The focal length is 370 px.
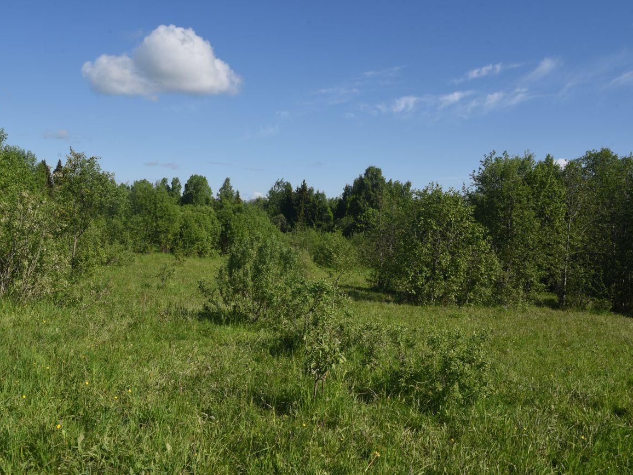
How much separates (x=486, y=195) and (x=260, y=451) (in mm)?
25904

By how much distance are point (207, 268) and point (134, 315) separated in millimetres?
29387

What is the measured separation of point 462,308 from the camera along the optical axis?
19.4m

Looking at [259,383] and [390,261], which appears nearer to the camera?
[259,383]

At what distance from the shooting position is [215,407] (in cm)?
467

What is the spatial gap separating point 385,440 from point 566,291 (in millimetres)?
24902

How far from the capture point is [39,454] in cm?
339

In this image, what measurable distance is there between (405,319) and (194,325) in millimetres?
8708

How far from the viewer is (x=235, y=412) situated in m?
4.70

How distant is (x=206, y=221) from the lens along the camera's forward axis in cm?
5539

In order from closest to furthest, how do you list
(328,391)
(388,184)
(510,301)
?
(328,391) → (510,301) → (388,184)

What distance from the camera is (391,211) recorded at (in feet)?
122

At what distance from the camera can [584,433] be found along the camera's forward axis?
16.1 ft

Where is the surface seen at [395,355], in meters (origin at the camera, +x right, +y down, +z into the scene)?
(1.68, 2.55, 7.99)

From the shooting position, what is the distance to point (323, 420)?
15.0 feet

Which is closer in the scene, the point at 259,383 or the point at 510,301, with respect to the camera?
the point at 259,383

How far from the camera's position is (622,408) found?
5917 millimetres

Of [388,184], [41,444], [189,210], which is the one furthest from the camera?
[388,184]

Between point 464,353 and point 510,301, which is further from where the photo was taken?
point 510,301

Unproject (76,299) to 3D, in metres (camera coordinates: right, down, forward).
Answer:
(-6.50, 1.68, 9.78)

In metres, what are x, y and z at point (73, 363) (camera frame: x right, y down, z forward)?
(-3.59, 1.86, 5.33)

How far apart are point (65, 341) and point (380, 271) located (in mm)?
21542

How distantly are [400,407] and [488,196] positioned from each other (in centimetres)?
2329
